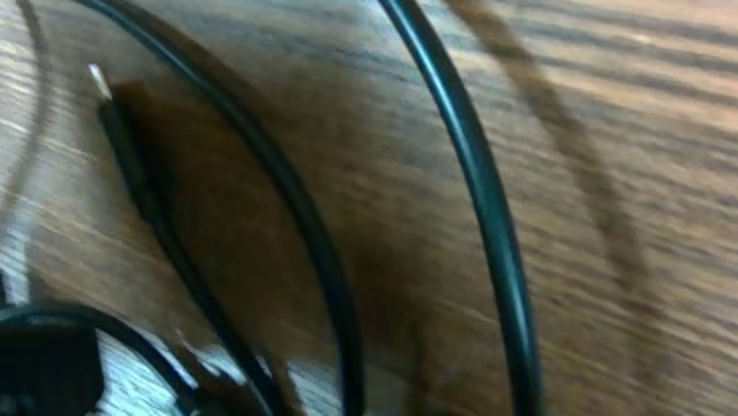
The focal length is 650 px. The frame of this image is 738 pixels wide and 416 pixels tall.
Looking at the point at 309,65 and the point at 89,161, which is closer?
the point at 309,65

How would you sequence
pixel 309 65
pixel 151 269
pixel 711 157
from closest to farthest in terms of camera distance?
pixel 711 157 → pixel 309 65 → pixel 151 269

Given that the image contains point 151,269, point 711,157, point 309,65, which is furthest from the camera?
point 151,269

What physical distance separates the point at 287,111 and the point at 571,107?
0.137 ft

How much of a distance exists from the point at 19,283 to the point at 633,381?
0.13 m

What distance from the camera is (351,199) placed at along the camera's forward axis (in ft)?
0.32

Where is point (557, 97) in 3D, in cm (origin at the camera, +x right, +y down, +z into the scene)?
(2.3, -1.4, 8.1)

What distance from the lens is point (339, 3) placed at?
0.09 meters

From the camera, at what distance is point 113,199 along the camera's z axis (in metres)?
0.12

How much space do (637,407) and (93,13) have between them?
4.25 inches

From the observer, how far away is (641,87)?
0.08 m

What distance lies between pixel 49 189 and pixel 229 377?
55 millimetres

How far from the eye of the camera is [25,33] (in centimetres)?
12.4

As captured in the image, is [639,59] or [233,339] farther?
[233,339]

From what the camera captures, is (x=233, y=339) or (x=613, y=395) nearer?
(x=613, y=395)

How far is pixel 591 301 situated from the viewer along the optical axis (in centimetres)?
8.4

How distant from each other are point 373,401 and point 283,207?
3.4cm

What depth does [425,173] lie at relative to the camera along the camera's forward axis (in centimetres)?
9.1

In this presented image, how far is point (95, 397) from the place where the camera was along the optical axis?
110mm

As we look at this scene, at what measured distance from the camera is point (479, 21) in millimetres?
84

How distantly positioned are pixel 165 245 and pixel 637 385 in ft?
0.25

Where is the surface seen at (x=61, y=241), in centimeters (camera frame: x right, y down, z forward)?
(-6.4, 0.7, 13.1)

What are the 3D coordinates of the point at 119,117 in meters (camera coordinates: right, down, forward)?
(-0.044, -0.016, 0.112)
